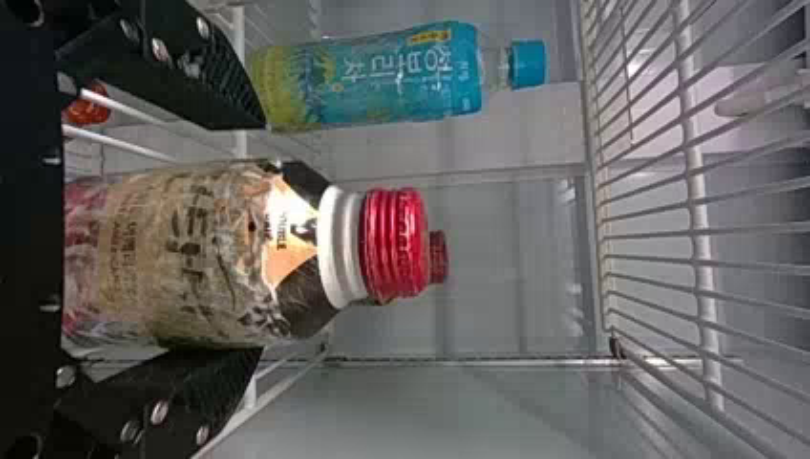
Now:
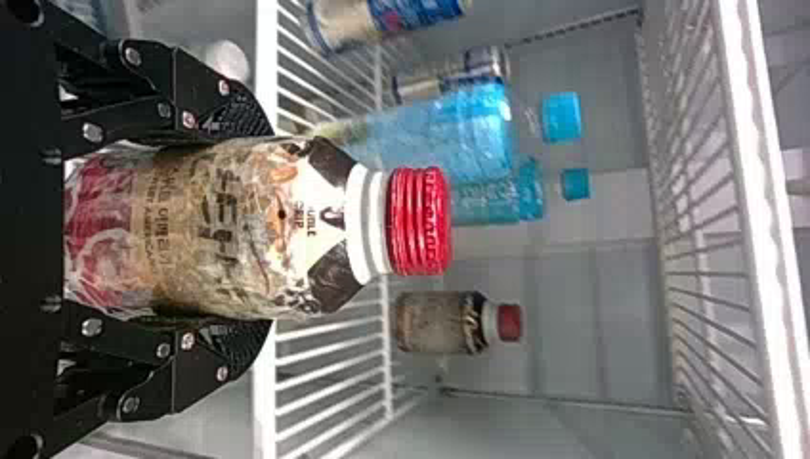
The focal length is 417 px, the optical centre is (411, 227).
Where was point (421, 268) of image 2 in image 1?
moved
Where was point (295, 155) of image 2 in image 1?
moved
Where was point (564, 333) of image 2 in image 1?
[480, 280]
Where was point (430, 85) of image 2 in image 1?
out of view
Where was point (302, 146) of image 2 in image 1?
moved
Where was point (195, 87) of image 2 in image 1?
moved
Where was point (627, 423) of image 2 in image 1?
[564, 379]
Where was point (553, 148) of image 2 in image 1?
hidden
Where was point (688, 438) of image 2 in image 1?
[639, 390]
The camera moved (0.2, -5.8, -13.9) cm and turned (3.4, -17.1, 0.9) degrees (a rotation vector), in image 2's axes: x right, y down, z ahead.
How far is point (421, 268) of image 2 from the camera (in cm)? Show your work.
Match in image 1: it moved, so can't triangulate
Estimated depth ≈ 12.9 cm
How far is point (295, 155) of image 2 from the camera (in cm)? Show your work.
Match in image 1: it moved, so can't triangulate
Estimated depth ≈ 12.4 cm
